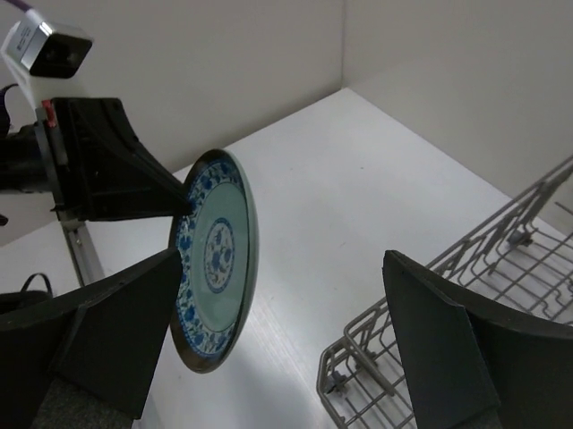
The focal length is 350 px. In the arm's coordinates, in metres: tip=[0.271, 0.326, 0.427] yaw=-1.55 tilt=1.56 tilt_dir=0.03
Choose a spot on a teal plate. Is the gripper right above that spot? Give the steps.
Teal plate: at (215, 258)
Spot straight below the gripper: (318, 419)
Offset right in the picture ≈ -0.061 m
Offset up in the picture ≈ 0.056 m
Picture right, in the arm's axes = (cos(yaw), sin(yaw)) = (cos(-1.55), sin(-1.55)) = (0.021, -1.000)
Picture up, in the arm's axes = (-sin(yaw), cos(yaw)) = (1.000, 0.021)
Move = offset right * picture right + offset up * picture up = -0.061 * (0.021, -1.000) + 0.056 * (1.000, 0.021) = (0.055, 0.062) m
Target = tip + move = (0.271, 0.326) + (0.055, 0.062) = (0.326, 0.388) m
Length of the move = sqrt(0.055^2 + 0.062^2) = 0.083 m
Lined up (within 0.02 m)? 0.083 >= 0.02, so no
